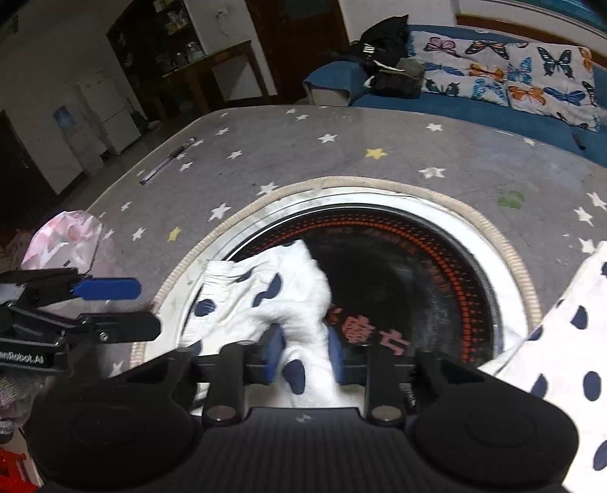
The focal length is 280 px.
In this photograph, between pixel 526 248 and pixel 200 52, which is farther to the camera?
pixel 200 52

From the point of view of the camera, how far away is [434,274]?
0.194 metres

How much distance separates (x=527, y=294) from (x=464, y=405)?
16.3 cm

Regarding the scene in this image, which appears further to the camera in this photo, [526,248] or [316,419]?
[526,248]

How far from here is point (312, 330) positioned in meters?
0.149

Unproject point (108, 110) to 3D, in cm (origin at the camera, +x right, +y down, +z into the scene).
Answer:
(-296.1, -232.3, 307.2)

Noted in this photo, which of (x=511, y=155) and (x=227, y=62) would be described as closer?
(x=511, y=155)

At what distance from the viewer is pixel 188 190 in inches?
14.55

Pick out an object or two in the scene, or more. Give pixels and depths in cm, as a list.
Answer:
- pink bag (65, 239): 28.7 cm

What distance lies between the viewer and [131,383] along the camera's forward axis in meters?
0.059

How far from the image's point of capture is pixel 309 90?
3.972 ft

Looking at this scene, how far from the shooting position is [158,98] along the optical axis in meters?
2.199

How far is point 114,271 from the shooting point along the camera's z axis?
0.299 meters

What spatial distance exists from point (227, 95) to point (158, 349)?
328.3 cm

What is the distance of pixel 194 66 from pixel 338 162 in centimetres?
225.1

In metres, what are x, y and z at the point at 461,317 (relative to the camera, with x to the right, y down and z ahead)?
(0.107, 0.037, 0.167)

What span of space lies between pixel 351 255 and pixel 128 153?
4.386 metres

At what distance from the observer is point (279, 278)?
204 mm
